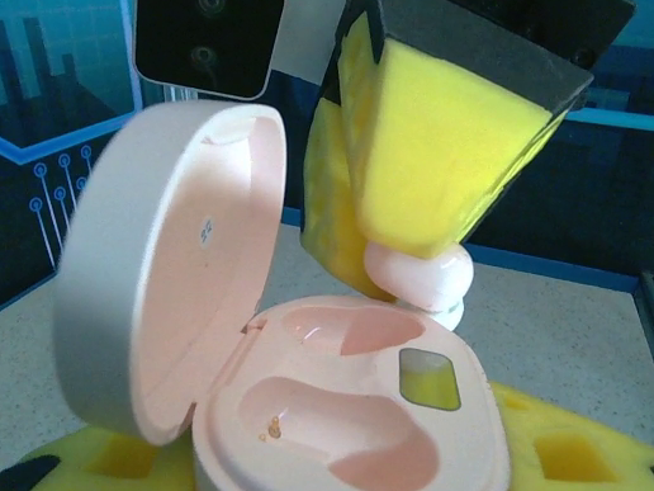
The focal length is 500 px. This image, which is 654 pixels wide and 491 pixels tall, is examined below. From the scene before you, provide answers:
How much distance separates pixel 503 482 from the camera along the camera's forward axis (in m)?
0.056

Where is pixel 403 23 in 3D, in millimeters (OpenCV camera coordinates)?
(15, -43, 93)

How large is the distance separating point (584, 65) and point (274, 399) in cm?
11.7

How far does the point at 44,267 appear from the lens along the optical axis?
648 mm

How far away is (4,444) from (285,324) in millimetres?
448

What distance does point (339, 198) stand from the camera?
0.107 meters

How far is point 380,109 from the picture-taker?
0.283ft

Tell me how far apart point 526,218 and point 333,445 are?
699 millimetres

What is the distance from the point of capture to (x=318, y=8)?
15.6 centimetres

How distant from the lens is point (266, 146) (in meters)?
0.083

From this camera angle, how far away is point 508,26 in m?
0.125

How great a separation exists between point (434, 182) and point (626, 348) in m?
0.561

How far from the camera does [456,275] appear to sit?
8.9 cm

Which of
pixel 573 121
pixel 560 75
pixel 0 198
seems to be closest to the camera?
pixel 560 75

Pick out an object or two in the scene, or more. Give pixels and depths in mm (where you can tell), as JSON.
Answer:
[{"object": "small glossy pale-pink earbud", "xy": [418, 282], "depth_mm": 89}, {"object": "lid", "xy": [167, 268]}]

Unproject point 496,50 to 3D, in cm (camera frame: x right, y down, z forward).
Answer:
(3.5, -4.0, 9.9)

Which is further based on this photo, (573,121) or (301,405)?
(573,121)

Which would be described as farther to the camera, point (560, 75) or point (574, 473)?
point (560, 75)
